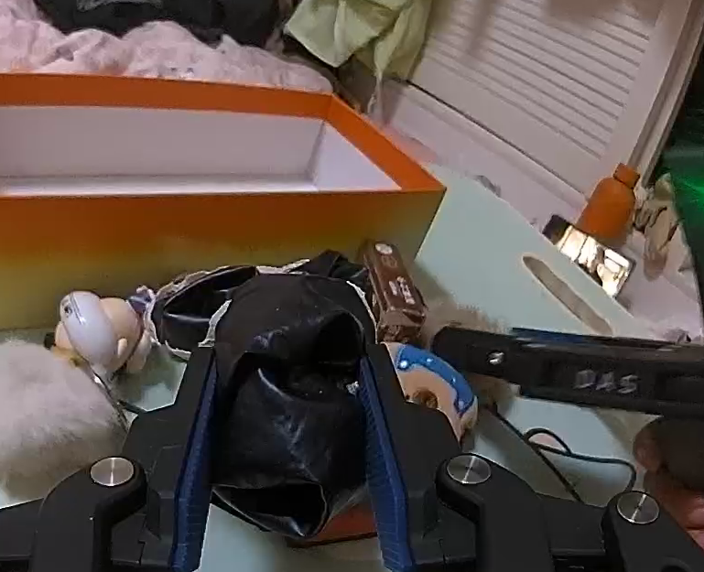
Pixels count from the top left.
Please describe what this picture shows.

A gripper's jaws are positioned around a shiny black item on a pale green table, with assorted small objects, a large open container and a second gripper nearby.

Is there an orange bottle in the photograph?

Yes, an orange bottle is visible toward the upper right.

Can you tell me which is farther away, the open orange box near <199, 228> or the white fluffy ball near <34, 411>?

open orange box

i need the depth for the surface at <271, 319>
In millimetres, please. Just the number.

111

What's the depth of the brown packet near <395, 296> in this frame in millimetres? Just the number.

249

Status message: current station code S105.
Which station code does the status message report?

The status message reports station code S105.

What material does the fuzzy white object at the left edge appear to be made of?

Fluffy fur or faux fur.

